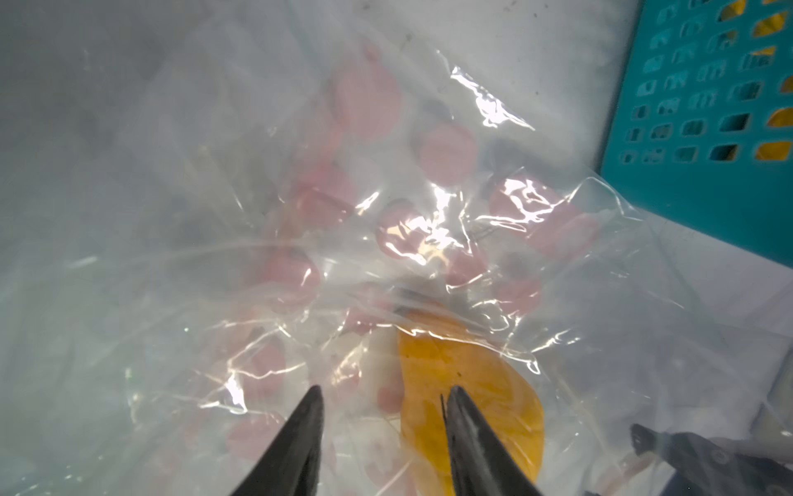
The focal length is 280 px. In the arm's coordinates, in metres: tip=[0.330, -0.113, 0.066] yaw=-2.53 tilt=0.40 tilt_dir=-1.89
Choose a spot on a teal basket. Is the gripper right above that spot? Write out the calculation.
Teal basket: at (698, 160)
Going straight down, the gripper lands at: (359, 326)
Offset right in the image ≈ 0.140 m
Offset up in the image ≈ 0.075 m
Image right, in the arm's axes = (cos(yaw), sin(yaw)) = (cos(-2.53), sin(-2.53)) = (-0.819, -0.574)
Image up, in the arm's axes = (-sin(yaw), cos(yaw)) = (0.574, -0.819)
Move = offset right · image right + offset up · image up = 0.140 · (-0.819, -0.574) + 0.075 · (0.574, -0.819) = (-0.072, -0.142) m
Goal = tip + move = (0.330, -0.113) + (-0.072, -0.142) = (0.258, -0.255) m
Distance to move = √((-0.072)² + (-0.142)²) = 0.159 m
Lined up (within 0.02 m)? 0.159 ≥ 0.02, so no
